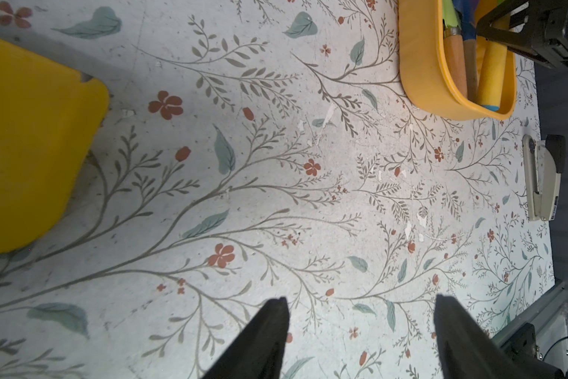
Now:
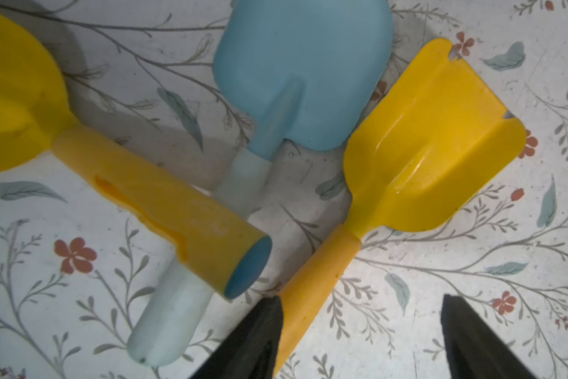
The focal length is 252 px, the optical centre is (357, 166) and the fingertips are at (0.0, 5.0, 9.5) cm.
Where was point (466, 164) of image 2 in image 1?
[66, 143]
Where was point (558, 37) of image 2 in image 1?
out of view
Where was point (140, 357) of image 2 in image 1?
out of view
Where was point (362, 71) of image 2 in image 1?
out of view
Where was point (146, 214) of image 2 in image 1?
out of view
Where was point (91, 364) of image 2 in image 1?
out of view
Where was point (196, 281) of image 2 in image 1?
out of view
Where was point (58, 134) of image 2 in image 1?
out of view
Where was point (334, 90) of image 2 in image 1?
out of view
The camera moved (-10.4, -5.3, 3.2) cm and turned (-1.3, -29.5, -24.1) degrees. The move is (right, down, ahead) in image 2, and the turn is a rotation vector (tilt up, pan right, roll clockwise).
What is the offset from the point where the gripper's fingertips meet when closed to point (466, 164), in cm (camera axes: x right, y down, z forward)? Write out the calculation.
Same point in image 1: (66, 143)
Lens distortion: small
Without the rotation = (66, 143) rotated by (1.3, 29.5, 24.1) degrees = (287, 84)
Disparity in x = 287 - 466 = -179 px
Pixels from centre = 287 - 357 = -70 px
Depth = (focal length * move right - pixels from centre * move ahead) / disparity = (252 * (-10.4) - (-70) * 3.2) / (-179) = (-2620.8 - (-224)) / (-179) = -2396.8 / (-179) = 13.4 cm
Right of the camera = (x - centre x) * depth / focal length = (466 - 357) * 13.4 / 252 = 5.8 cm
Down from the camera = (y - centre y) * depth / focal length = (164 - 166) * 13.4 / 252 = -0.1 cm
Offset = (right, down, depth) - fingertips = (5.8, -0.1, 13.4) - (0.0, 5.0, 9.5) = (5.8, -5.1, 3.9) cm
Between the fingers? no
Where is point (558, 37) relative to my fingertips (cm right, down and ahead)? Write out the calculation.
Same point in image 1: out of view, so can't triangulate
Depth ≈ 14.8 cm
Right of the camera ≈ 11.8 cm
Down from the camera ≈ -7.1 cm
Offset = (right, down, depth) - fingertips = (11.8, -7.1, 14.8) - (0.0, 5.0, 9.5) = (11.8, -12.1, 5.3) cm
Between the fingers? no
